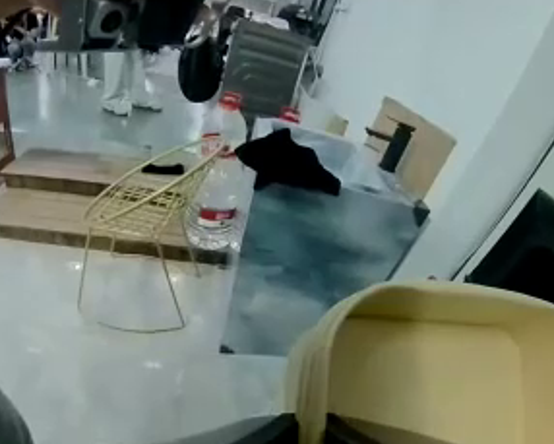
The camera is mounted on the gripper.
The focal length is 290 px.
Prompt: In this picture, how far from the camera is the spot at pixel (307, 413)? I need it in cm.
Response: I'd estimate 9.1cm.

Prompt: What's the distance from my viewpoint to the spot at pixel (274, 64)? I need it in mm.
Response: The depth is 1885mm.

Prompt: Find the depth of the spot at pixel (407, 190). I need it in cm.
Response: I'd estimate 90.5cm.

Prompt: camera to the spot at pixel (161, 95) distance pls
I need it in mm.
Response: Approximately 2692mm.

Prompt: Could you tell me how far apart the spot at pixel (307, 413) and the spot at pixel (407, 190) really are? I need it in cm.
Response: roughly 93.1cm

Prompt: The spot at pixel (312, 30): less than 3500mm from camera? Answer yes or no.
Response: Yes

